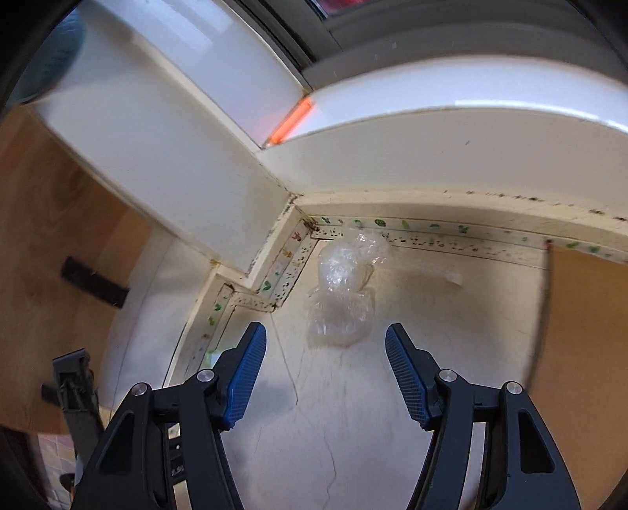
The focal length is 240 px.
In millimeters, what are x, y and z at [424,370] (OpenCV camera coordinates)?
(35, 35, 72)

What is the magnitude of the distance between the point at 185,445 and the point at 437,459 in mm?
61

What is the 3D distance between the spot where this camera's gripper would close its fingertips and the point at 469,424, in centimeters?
9.2

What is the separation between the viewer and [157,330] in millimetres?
280

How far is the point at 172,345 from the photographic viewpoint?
0.292 m

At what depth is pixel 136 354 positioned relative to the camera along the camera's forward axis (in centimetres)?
25.6

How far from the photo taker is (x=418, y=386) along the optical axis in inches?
2.58

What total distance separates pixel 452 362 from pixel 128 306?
364 mm

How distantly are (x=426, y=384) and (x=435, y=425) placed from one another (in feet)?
0.047

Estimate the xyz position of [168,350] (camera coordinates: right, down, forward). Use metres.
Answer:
(-0.223, 0.122, 0.288)

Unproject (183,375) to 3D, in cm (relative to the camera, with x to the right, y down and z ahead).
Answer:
(-20.6, 16.2, 29.5)

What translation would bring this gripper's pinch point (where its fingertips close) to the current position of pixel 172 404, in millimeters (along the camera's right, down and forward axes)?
(-47, 6, -74)

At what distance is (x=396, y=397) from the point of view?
144 millimetres

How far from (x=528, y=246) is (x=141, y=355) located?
1.499 ft

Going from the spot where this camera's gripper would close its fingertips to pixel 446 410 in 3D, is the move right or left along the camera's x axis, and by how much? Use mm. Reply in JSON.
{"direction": "right", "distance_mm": 35}

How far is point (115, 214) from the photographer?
0.184 meters

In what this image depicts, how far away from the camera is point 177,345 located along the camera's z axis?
0.975ft

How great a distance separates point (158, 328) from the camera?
28.1 centimetres

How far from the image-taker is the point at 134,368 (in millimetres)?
252

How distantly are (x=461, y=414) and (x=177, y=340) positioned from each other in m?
0.356
